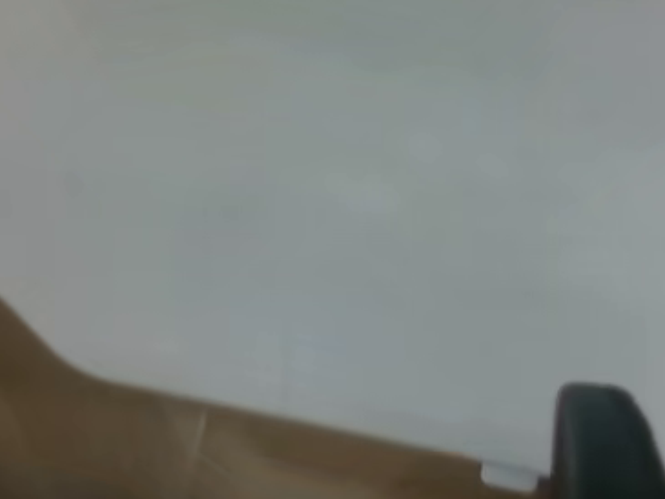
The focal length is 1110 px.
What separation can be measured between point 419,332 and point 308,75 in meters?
0.108

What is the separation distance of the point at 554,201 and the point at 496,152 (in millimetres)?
29

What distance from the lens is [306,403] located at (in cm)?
40.5

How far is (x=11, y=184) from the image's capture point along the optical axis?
0.418 meters

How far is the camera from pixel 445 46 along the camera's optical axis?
0.428m

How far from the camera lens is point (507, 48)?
42.8 cm

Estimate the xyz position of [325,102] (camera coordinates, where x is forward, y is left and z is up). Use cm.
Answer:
(42.4, 0.3, 5.7)

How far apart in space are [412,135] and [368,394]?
0.099m

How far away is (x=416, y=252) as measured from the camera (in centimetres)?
41.4

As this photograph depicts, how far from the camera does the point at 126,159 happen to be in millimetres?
420

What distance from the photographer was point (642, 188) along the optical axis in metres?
0.420

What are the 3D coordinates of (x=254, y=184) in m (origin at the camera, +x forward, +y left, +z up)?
(0.419, 0.030, 0.025)

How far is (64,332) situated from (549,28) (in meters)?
0.218

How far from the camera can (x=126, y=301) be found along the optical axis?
1.347ft

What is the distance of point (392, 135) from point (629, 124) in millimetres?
91

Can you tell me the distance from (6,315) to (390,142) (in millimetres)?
156

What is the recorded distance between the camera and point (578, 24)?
430mm

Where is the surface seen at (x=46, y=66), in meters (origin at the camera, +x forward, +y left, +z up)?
(0.426, 0.110, 0.071)
